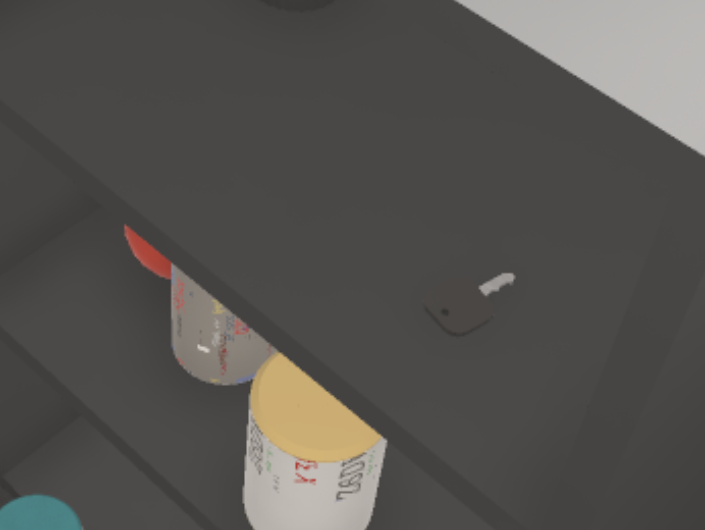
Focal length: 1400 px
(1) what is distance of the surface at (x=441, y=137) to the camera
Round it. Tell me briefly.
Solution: Somewhere near 69 cm.
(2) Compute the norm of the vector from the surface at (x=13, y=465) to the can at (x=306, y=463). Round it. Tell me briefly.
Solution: Roughly 42 cm.
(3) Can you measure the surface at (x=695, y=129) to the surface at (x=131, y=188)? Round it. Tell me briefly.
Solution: About 33 cm, straight-line.
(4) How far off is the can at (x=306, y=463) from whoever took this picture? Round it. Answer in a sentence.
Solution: It's about 71 cm away.
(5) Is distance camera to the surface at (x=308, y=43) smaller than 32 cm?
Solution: no
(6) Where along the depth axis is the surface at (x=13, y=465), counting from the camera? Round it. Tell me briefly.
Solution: Around 105 cm.
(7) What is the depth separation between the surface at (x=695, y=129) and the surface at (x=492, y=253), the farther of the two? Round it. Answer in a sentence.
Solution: Depth difference is 26 cm.
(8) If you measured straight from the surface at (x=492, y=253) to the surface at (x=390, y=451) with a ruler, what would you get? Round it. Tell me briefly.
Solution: roughly 22 cm
